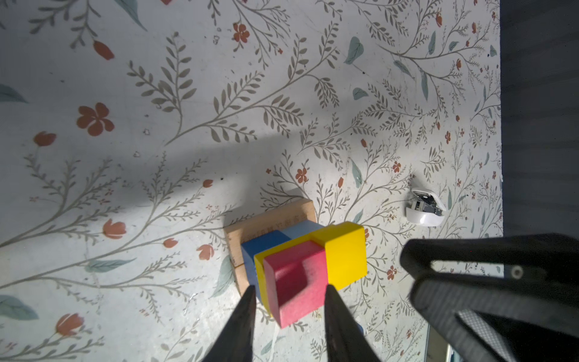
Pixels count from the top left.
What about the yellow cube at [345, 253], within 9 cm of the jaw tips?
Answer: Yes
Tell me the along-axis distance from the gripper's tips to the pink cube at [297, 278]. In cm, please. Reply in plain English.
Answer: Along the gripper's pointing direction, the pink cube at [297, 278] lies ahead of the fingertips by 0.8 cm.
